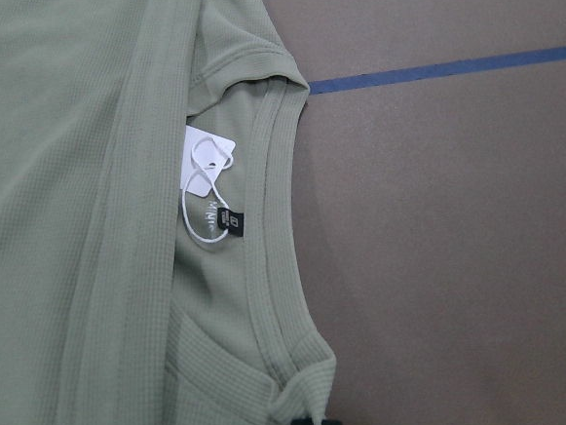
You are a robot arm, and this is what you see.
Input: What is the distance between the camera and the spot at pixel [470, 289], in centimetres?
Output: 21.6 centimetres.
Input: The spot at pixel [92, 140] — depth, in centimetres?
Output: 26.1 centimetres.
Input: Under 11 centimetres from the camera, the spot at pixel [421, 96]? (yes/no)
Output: No.
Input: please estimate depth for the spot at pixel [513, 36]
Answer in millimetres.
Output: 287 millimetres.
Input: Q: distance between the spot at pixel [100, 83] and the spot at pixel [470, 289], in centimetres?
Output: 24.5 centimetres.
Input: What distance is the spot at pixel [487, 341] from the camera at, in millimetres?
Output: 205 millimetres.
